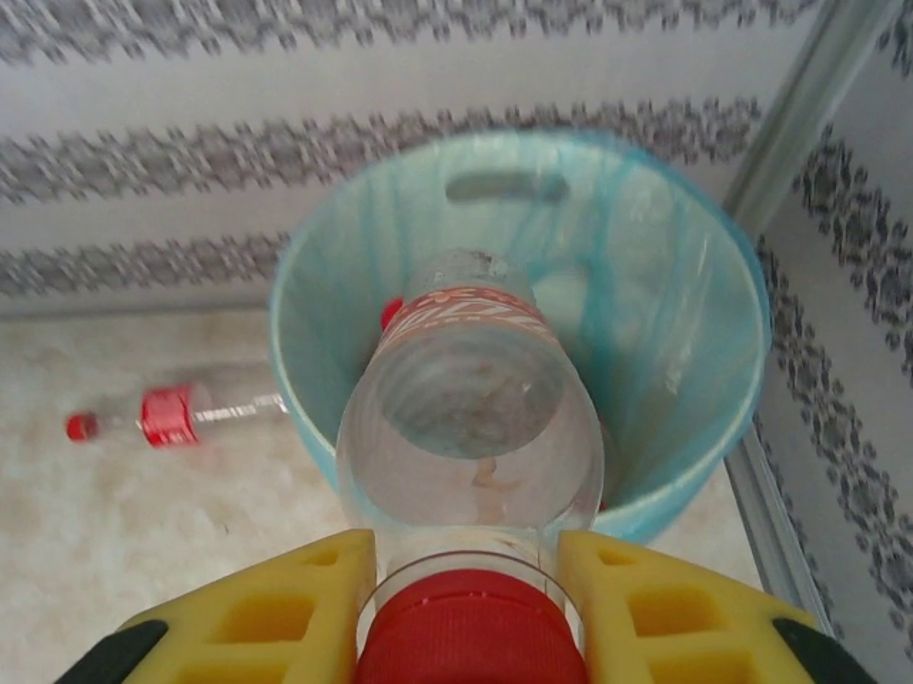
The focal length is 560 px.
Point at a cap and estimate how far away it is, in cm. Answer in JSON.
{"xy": [461, 626], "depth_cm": 6.9}
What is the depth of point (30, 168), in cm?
50.9
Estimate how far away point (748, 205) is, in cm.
57.1
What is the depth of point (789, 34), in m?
0.449
